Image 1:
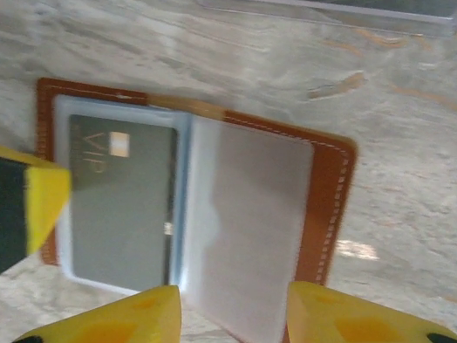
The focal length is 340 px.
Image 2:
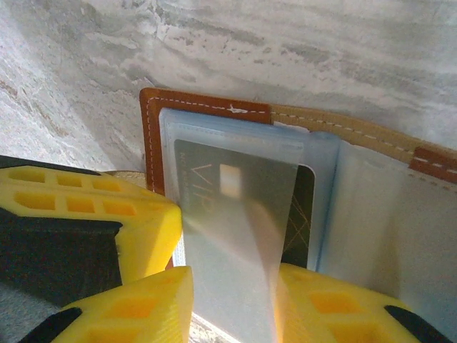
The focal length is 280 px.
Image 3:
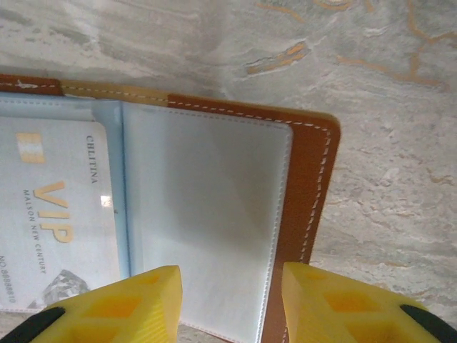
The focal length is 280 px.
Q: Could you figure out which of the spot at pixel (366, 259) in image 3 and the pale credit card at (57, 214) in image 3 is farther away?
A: spot at pixel (366, 259) in image 3
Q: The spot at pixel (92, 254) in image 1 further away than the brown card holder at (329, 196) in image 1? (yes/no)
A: Yes.
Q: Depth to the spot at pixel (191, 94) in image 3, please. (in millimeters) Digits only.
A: 107
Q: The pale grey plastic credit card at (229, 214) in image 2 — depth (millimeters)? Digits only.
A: 99
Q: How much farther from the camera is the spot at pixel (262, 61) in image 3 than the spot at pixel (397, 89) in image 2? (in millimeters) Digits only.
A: 35
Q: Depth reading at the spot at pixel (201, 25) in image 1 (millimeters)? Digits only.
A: 149
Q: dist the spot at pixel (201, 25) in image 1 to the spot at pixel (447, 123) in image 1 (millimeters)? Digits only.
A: 112
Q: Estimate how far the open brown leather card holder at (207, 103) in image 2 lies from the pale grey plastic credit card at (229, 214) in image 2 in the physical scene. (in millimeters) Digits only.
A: 40
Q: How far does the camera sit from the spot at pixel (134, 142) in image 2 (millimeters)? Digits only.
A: 133
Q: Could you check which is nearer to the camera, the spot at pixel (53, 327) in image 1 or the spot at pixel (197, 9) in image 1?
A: spot at pixel (53, 327) in image 1
